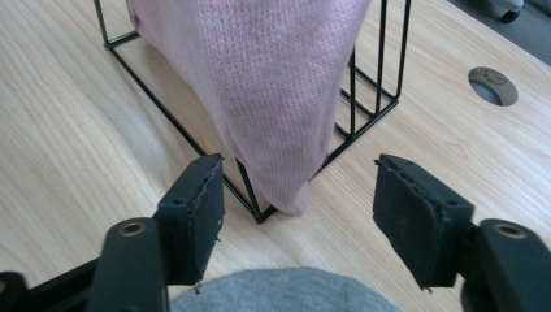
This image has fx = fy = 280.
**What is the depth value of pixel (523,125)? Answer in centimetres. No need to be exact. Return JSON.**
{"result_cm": 25}

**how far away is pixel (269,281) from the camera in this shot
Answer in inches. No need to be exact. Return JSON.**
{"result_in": 6}

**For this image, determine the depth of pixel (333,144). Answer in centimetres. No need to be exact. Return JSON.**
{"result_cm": 22}

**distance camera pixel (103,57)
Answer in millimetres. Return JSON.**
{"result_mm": 225}

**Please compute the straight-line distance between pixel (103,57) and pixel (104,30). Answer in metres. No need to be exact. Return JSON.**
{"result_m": 0.02}

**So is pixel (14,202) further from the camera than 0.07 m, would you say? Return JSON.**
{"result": true}

